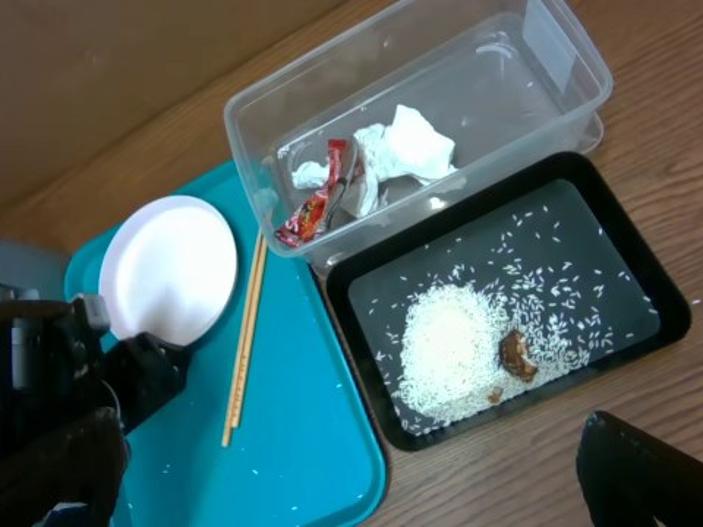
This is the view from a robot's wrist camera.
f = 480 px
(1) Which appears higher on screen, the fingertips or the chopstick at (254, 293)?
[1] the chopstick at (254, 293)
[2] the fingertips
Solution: 1
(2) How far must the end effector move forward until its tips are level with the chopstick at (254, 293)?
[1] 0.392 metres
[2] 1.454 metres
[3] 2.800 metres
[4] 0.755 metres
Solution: 1
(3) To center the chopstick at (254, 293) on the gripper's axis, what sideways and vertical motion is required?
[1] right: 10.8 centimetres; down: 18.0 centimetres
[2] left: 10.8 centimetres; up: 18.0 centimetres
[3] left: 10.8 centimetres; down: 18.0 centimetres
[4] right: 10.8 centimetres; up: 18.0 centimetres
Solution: 3
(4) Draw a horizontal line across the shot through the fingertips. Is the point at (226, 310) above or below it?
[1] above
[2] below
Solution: 1
